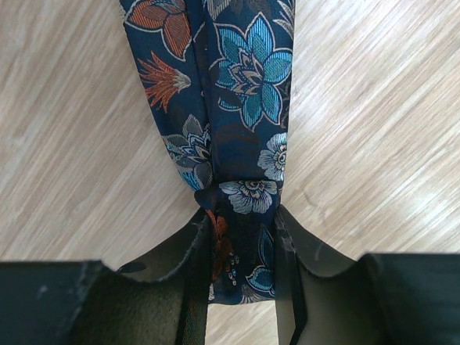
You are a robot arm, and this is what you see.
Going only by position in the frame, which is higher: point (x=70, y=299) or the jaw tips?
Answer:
The jaw tips are higher in the frame.
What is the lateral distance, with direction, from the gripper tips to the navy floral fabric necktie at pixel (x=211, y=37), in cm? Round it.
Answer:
Probably 1cm to the left.
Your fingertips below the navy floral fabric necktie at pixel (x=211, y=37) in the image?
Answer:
Yes.
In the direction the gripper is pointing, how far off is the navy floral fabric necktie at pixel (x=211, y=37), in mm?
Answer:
24mm.
